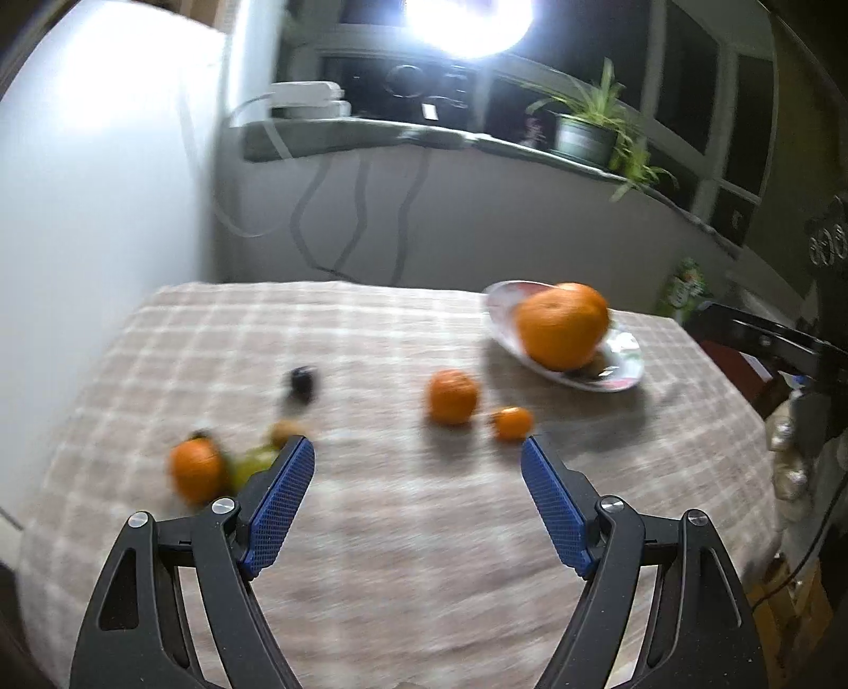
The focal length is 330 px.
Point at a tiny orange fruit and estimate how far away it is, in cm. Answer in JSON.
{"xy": [451, 393], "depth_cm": 21.3}
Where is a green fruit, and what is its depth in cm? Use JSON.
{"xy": [260, 458], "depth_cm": 15.7}
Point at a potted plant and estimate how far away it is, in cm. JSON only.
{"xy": [593, 132], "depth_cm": 53.1}
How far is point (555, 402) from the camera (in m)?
0.260
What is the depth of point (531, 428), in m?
0.234
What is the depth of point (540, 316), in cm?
23.9
